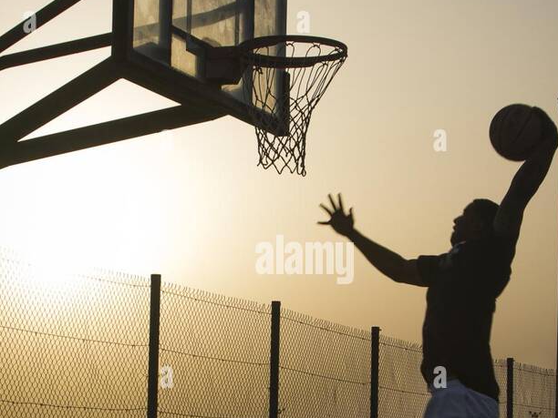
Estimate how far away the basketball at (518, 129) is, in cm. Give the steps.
Endpoints: (515, 103), (515, 162)
Physical size: about 26.8 cm
Size in pixels = 162 - 103 = 59 px
Focal length: about 1400 px
Distance from the camera = focal length * physical size / size in pixels = 1400 * 26.8 / 59 = 635.9 cm
